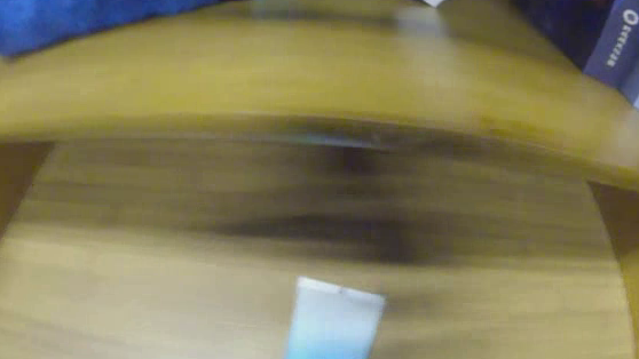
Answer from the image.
<question>Is the gap between the camera and the table at (x=282, y=87) smaller than 0.2 m?</question>
<answer>yes</answer>
<question>How far from the camera would you say the spot at pixel (x=316, y=46) is (metres)? Digits only.</question>
<answer>0.167</answer>
<question>The spot at pixel (x=89, y=87) further away than the spot at pixel (x=191, y=143)?</question>
<answer>no</answer>
<question>Say the depth of the spot at pixel (x=108, y=143). (Unit: metres) Digits only.</question>
<answer>0.281</answer>
<question>Is the spot at pixel (x=243, y=358) or is the spot at pixel (x=66, y=167) the farther one from the camera?</question>
<answer>spot at pixel (x=66, y=167)</answer>
<question>Q: distance between the table at (x=282, y=87) and the spot at pixel (x=108, y=143) (metres)? Digits only.</question>
<answer>0.216</answer>
<question>Depth reading at the spot at pixel (x=15, y=260) (metres)? Digits only.</question>
<answer>0.193</answer>
